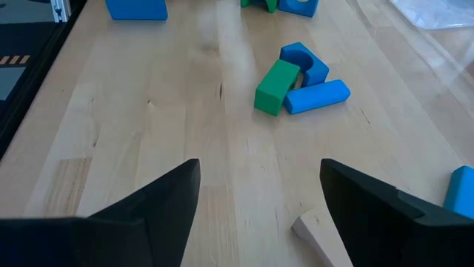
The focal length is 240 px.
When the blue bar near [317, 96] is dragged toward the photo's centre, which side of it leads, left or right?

left

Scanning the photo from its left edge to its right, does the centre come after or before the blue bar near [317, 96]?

before

